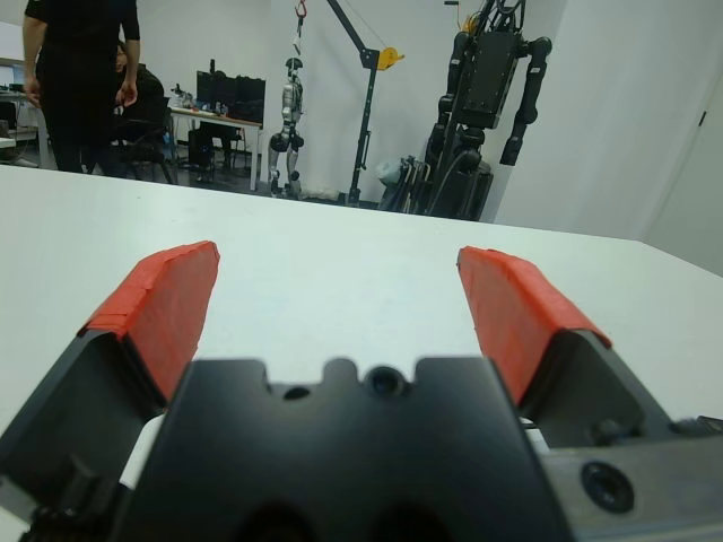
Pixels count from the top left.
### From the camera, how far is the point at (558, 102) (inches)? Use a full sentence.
The distance between the lens and the point at (558, 102) is 101.7 in.

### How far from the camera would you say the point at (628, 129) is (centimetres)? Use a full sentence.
The distance from the camera to the point at (628, 129) is 262.9 cm.

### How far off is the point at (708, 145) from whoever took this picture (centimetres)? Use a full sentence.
The point at (708, 145) sits 250.2 cm from the camera.

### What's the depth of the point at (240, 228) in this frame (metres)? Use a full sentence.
Along the camera's viewing axis, the point at (240, 228) is 0.471 m out.

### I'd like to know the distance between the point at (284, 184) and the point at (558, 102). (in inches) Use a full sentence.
The point at (284, 184) and the point at (558, 102) are 87.6 in apart.

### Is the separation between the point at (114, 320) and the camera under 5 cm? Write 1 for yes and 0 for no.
0

